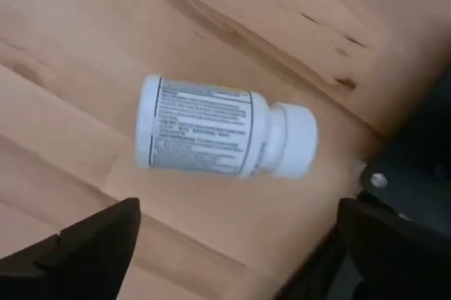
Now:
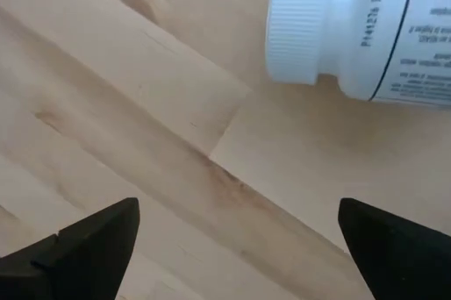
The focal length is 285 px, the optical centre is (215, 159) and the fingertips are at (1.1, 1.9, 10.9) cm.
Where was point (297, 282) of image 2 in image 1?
[183, 277]
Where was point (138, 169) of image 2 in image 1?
[37, 204]
